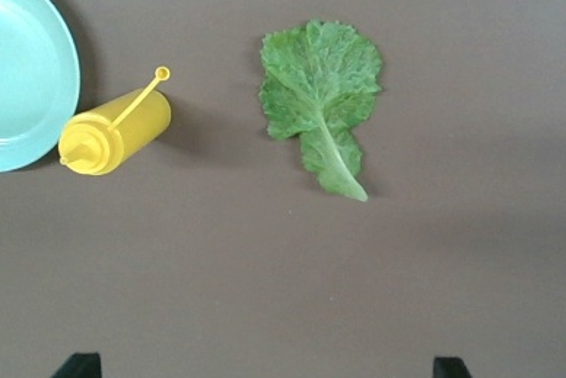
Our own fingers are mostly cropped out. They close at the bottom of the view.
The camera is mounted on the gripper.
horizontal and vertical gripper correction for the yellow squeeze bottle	13cm to the left / 5cm up
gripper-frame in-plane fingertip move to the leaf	2cm to the right / 9cm up
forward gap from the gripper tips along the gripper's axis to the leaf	37cm
